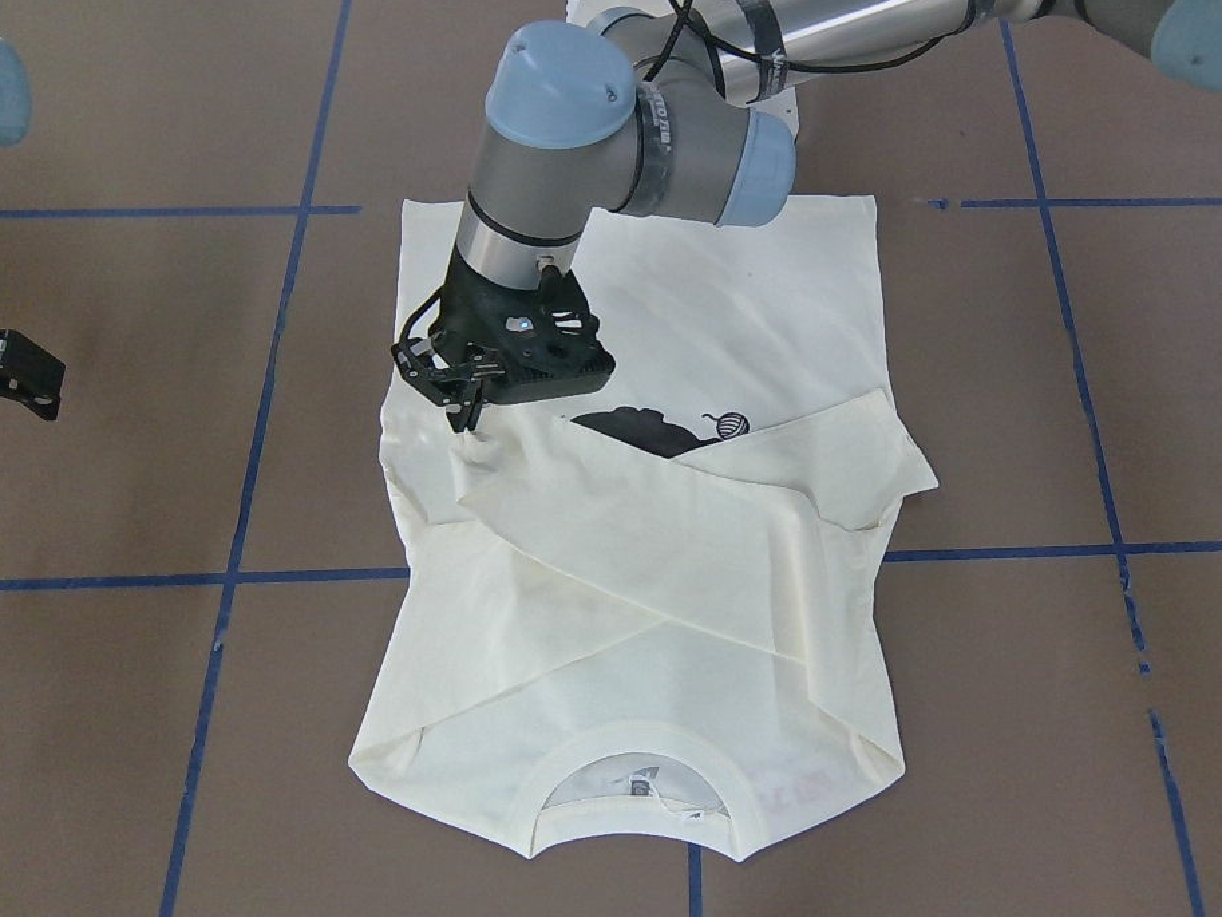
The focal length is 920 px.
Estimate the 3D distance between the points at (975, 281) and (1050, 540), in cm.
28.6
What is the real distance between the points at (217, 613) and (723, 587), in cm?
43.7
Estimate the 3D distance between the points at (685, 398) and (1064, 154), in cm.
53.6
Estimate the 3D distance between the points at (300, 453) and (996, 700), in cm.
66.8
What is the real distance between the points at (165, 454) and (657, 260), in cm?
50.0
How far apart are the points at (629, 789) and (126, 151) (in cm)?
86.4
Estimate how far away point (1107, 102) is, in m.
1.09
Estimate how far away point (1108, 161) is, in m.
1.05
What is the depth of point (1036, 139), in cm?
106.4
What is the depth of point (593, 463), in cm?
85.6
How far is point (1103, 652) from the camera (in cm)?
81.6
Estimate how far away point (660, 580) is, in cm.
82.1
